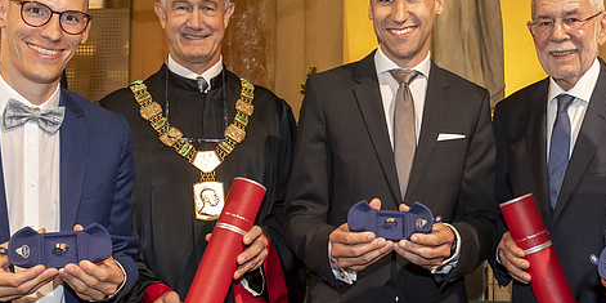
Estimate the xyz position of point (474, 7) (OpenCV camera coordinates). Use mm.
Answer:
(1394, -1175, 5931)

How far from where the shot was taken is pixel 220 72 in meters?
3.10

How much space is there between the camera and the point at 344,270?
2.19 metres

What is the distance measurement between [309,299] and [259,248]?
24 centimetres

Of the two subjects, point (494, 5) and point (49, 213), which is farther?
point (494, 5)

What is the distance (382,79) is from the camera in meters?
2.54

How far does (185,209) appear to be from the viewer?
2.89 meters

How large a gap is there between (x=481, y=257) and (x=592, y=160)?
1.63ft

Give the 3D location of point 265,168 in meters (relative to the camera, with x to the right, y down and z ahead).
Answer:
(-0.14, 0.07, 2.99)

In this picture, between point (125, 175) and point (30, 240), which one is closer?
point (30, 240)

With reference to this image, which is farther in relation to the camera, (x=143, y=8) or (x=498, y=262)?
(x=143, y=8)

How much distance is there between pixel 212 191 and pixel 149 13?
23.4ft

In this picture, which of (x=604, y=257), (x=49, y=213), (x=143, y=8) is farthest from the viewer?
(x=143, y=8)

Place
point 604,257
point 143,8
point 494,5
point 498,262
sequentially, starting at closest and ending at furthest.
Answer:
1. point 604,257
2. point 498,262
3. point 494,5
4. point 143,8

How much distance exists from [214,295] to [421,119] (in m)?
0.87

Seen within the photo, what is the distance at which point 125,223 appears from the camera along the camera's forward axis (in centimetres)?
236

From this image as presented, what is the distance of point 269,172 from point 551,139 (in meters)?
1.11

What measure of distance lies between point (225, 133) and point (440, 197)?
1.00 meters

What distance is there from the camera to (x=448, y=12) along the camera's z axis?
5.91 metres

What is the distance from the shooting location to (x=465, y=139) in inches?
95.1

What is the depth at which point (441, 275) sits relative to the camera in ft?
7.44

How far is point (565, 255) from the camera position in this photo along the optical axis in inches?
93.2

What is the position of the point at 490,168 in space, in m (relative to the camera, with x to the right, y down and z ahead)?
(0.64, 0.06, 2.49)
